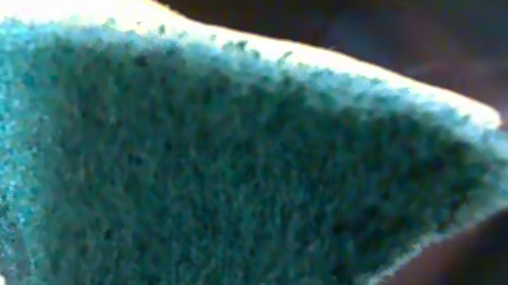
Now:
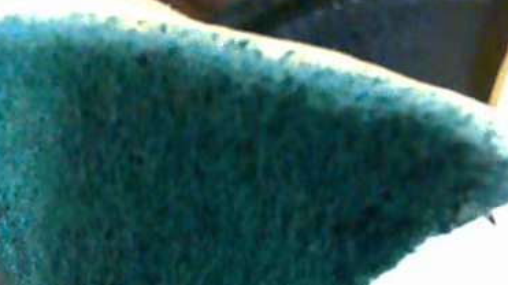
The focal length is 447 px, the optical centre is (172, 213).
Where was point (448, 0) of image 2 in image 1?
out of view
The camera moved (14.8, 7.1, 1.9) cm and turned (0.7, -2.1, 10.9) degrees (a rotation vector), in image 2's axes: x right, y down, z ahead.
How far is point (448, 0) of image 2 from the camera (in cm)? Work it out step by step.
Same point in image 1: out of view, so can't triangulate
Depth ≈ 17.5 cm
